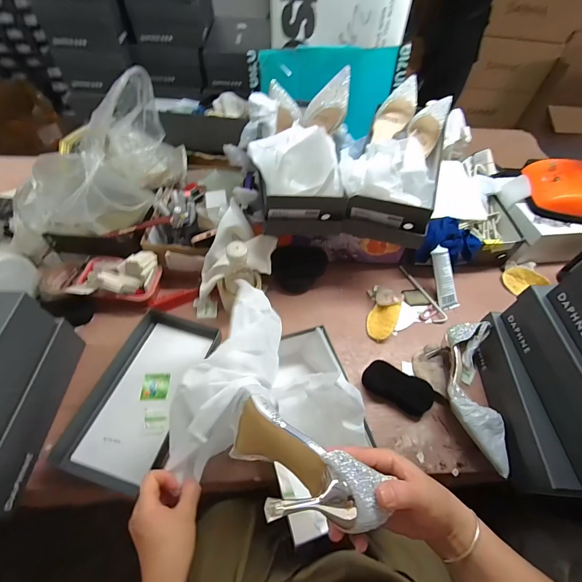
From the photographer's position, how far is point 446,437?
0.566m

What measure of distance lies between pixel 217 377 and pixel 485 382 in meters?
0.524

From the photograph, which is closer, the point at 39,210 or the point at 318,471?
the point at 318,471

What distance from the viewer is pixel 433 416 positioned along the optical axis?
23.06 inches

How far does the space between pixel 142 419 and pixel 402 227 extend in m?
0.606

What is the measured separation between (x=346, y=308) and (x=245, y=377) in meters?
0.347

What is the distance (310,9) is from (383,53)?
180 mm

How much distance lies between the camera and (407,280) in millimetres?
770

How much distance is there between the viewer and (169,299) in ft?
2.326

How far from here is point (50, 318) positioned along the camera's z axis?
1.784 feet

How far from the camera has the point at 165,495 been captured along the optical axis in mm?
394

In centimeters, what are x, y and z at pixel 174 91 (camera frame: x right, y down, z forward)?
(-34.2, -58.3, 91.8)

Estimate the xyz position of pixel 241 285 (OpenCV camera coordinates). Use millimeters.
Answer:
(-79, -8, 502)

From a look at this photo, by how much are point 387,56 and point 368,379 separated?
0.693 meters

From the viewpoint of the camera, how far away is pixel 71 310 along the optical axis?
66.3cm

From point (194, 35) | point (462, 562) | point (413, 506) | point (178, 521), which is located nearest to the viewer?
point (413, 506)

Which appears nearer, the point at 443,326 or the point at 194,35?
the point at 443,326

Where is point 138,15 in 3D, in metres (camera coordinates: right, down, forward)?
(-0.382, -0.691, 0.787)

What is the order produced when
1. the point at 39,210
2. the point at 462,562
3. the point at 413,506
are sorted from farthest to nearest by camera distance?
the point at 39,210
the point at 462,562
the point at 413,506

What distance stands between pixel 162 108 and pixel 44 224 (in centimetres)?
45.1

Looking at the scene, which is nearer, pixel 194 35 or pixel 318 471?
pixel 318 471

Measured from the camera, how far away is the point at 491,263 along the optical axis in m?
0.787

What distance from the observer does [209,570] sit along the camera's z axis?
1.465 feet
